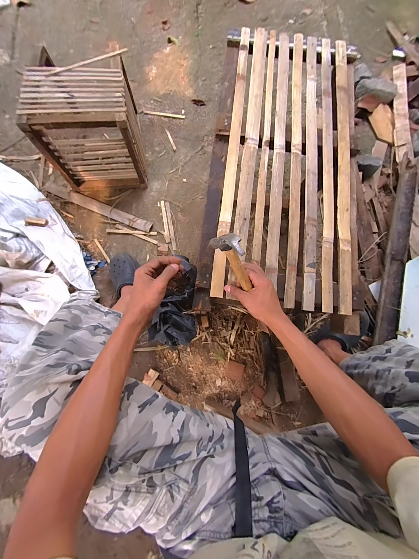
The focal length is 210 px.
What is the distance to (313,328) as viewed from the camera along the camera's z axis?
2.635ft

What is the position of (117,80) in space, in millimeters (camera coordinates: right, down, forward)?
(-293, -632, 656)

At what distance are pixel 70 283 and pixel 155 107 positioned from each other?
907 millimetres

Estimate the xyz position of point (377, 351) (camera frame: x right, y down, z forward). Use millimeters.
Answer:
(470, 201, 575)

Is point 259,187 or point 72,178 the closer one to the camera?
point 259,187

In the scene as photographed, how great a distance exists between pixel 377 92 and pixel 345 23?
0.55 meters

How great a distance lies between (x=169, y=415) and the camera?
0.40m

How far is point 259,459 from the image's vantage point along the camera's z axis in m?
0.39

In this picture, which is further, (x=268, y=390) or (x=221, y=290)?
(x=268, y=390)

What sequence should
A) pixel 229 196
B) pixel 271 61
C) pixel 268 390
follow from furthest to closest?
1. pixel 268 390
2. pixel 271 61
3. pixel 229 196

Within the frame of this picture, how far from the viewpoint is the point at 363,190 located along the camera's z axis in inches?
34.71

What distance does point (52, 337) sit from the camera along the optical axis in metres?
0.41

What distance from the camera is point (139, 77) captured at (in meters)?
1.01

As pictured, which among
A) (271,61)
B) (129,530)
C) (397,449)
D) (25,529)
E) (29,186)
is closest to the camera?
(25,529)

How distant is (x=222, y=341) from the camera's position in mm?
798

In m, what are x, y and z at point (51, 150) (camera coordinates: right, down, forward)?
(-0.541, -0.442, 0.708)

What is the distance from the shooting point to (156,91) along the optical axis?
1.00 m

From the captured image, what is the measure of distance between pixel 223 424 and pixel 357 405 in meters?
0.26

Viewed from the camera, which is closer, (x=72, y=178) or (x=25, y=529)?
(x=25, y=529)

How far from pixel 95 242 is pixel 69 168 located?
0.29 m

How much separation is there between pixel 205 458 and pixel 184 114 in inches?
50.02

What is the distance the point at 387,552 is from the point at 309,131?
2.543 feet

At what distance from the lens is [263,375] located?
2.567 ft
